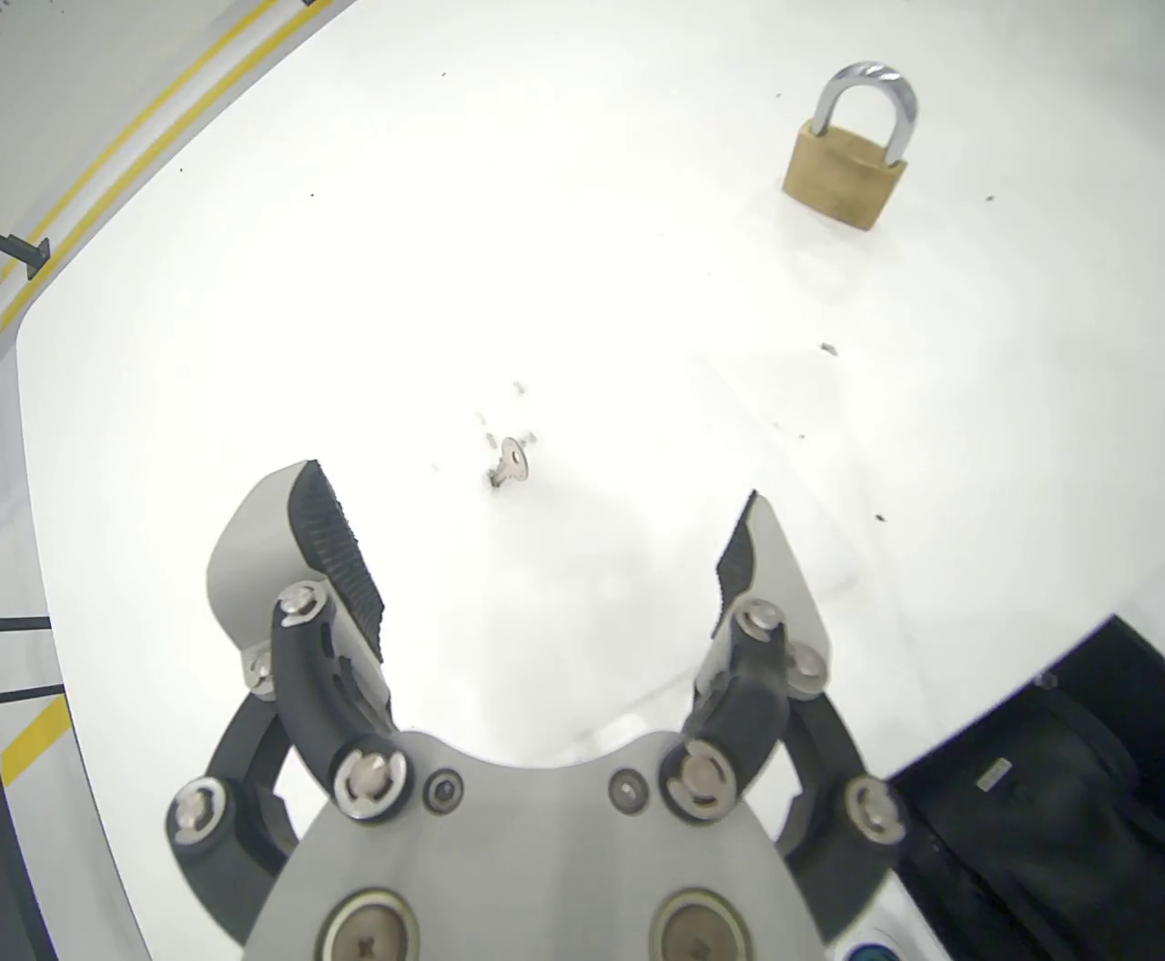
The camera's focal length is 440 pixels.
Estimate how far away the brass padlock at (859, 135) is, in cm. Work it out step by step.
Real size ≈ 6.1 cm
Endpoints: (820, 212), (894, 70)
Size in pixels = √((894 − 820)² + (212 − 70)²) = 160 px
Depth = focal length × real size / size in pixels = 440 × 6.1 / 160 = 16.8 cm
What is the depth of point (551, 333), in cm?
21.5
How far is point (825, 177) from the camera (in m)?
0.180
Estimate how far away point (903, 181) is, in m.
0.190
